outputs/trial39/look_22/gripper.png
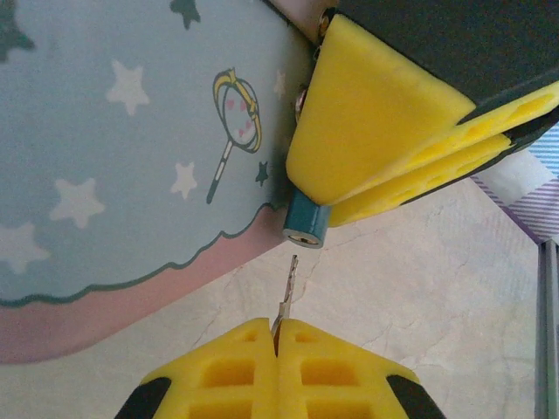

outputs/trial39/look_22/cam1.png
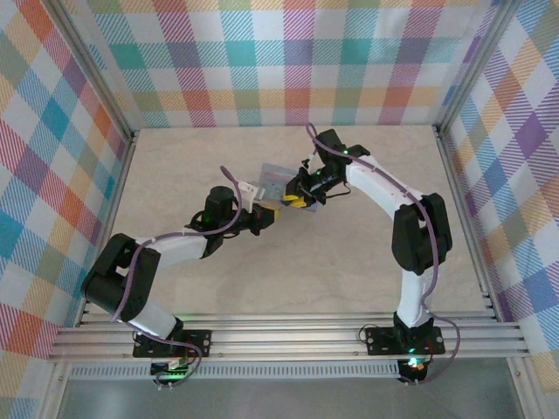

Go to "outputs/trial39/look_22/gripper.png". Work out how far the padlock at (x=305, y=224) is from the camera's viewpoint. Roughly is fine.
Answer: 0.09 meters.
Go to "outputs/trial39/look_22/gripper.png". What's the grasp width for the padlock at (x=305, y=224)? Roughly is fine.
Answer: 0.01 meters.
